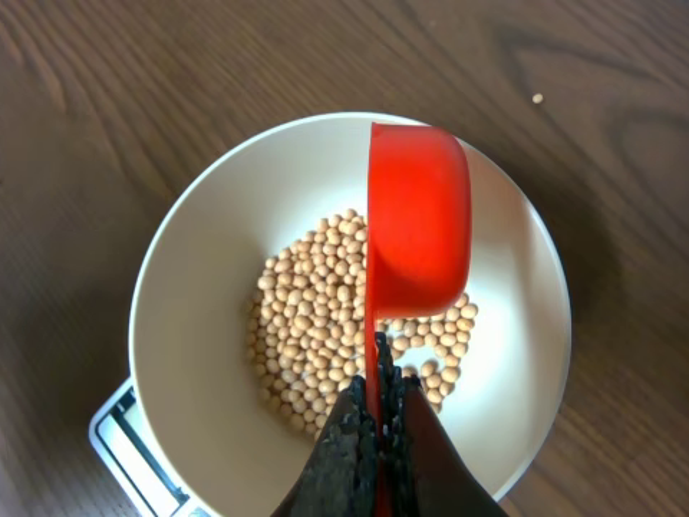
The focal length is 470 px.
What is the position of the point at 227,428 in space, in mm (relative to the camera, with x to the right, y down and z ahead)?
(-50, 73, 204)

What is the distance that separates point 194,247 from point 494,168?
0.132 meters

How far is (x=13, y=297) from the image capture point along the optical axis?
1.036 feet

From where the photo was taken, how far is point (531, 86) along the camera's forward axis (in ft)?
0.979

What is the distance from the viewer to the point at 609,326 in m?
0.255

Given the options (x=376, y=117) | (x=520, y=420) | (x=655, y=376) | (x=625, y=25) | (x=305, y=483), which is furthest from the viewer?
(x=625, y=25)

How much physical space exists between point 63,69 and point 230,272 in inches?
9.93

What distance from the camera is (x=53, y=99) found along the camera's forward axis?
0.353m

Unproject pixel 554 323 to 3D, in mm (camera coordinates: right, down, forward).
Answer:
(77, 24, 166)

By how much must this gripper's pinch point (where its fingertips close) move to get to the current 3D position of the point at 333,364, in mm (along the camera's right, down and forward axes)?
(-10, 17, 134)

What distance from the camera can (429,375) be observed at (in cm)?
22.2

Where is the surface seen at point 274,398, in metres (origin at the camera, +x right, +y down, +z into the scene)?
(-0.033, 0.068, 0.228)

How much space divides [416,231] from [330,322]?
131mm

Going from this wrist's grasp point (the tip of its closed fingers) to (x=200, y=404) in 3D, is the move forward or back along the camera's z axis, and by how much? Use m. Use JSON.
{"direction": "forward", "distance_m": 0.106}

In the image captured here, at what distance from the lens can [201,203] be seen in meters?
0.203

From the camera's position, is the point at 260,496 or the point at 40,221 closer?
the point at 260,496

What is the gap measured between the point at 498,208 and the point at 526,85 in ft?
0.511

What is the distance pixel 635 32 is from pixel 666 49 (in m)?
0.023

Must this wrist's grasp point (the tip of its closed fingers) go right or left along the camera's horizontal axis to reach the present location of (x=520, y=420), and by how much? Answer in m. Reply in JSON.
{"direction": "right", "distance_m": 0.061}

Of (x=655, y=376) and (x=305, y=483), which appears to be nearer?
(x=305, y=483)

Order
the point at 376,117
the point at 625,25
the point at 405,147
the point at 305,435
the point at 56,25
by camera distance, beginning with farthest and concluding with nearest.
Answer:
1. the point at 56,25
2. the point at 625,25
3. the point at 305,435
4. the point at 376,117
5. the point at 405,147

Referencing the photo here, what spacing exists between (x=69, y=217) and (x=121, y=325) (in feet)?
0.289

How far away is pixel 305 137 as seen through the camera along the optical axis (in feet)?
0.668

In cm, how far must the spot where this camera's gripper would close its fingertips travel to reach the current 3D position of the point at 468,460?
10.7

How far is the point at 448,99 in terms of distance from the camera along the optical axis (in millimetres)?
305

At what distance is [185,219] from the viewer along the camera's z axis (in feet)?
0.657

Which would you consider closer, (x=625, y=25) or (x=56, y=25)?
(x=625, y=25)
